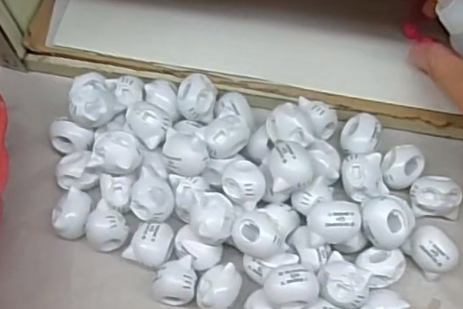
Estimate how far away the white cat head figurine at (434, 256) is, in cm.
28.6
